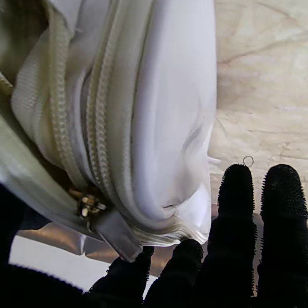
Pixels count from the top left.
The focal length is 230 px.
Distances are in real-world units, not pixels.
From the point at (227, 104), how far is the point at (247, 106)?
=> about 1.8 cm
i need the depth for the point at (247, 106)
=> about 21.6 cm
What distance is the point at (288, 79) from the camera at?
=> about 17.3 cm
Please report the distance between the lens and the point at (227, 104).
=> about 22.2 cm
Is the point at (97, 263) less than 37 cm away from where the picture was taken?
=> no
